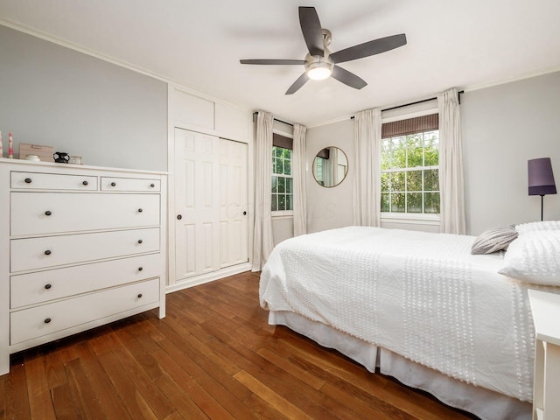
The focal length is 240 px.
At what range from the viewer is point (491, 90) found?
2910mm

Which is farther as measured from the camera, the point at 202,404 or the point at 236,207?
the point at 236,207

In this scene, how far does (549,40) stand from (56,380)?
15.2 ft

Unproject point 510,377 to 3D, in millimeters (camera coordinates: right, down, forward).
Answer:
(1019, 740, 1059)

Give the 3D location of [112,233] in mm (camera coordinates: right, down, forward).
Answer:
(-1365, 189, 1951)

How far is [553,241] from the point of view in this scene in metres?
1.09

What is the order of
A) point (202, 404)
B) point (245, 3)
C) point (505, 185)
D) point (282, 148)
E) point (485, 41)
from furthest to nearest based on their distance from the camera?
point (282, 148), point (505, 185), point (485, 41), point (245, 3), point (202, 404)

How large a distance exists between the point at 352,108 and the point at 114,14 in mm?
3067

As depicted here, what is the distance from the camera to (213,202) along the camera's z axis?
11.0 feet

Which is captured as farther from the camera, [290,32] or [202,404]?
[290,32]

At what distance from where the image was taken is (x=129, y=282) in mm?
2045

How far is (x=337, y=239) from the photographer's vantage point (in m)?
2.11

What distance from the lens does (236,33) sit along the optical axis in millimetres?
2041

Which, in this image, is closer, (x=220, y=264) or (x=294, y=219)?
(x=220, y=264)

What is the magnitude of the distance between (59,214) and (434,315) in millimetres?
2500

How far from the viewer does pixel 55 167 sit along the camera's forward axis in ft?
5.53

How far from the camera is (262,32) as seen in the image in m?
2.03

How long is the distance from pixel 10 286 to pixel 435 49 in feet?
12.7

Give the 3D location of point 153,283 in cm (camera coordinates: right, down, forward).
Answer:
(-116, 68, 220)

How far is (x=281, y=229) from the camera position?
427 cm

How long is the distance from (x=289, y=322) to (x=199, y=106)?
2.83 metres

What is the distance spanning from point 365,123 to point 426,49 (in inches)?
57.6

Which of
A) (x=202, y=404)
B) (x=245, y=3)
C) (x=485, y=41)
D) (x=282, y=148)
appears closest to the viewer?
(x=202, y=404)
